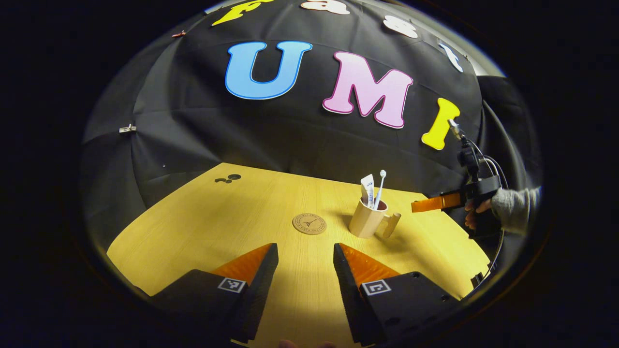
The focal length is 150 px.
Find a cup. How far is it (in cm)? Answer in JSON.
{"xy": [368, 218], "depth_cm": 32.7}
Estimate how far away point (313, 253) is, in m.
0.284
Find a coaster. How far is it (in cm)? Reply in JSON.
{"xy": [309, 224], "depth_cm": 37.6}
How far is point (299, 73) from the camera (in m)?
0.456
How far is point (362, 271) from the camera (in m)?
0.091
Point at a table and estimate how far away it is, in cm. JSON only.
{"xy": [217, 217], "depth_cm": 32.2}
